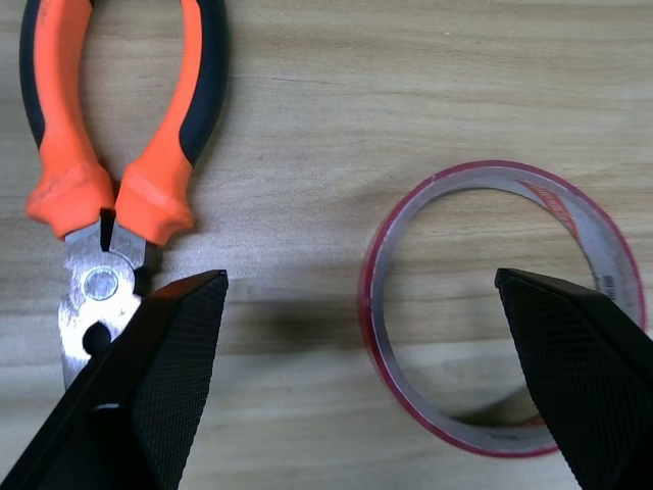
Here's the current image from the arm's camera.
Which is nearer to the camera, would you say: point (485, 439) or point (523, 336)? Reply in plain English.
Point (485, 439) and point (523, 336) differ in depth, and the closer of them is point (523, 336).
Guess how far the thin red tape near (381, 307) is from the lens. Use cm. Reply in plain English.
The distance between the lens and the thin red tape near (381, 307) is 12.5 centimetres.
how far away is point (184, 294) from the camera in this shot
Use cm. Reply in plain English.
In camera coordinates, point (184, 294) has a depth of 7.8 centimetres.
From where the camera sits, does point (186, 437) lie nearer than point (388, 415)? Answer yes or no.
Yes
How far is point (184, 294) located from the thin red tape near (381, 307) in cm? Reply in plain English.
The vector from point (184, 294) to the thin red tape near (381, 307) has a length of 6.6 centimetres.
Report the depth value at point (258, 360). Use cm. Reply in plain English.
The image puts point (258, 360) at a depth of 12.3 centimetres.
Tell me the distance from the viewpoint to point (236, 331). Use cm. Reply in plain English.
Looking through the camera, point (236, 331) is about 12.3 centimetres away.
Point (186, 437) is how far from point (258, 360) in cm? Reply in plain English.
distance from point (258, 360) to point (186, 437) is roughly 4.8 centimetres
